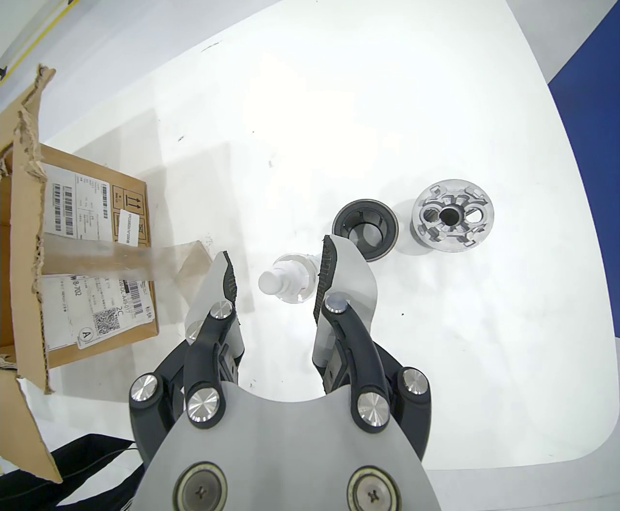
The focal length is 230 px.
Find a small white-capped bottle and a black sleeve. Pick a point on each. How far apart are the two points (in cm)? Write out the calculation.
Small white-capped bottle: pixel (288, 282), depth ~ 15.2 cm
Black sleeve: pixel (365, 228), depth ~ 24.4 cm
Difference in the image plane ~ 8.7 cm
Depth difference = 24.4 - 15.2 = 9.2 cm
Straight-line distance = sqrt(difference in the image plane**2 + depth difference**2) = sqrt(8.7**2 + 9.2**2) = 12.7 cm
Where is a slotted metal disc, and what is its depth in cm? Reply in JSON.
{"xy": [454, 216], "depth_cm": 18.2}
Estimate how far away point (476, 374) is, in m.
0.21
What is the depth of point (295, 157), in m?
0.28
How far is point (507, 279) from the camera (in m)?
0.21
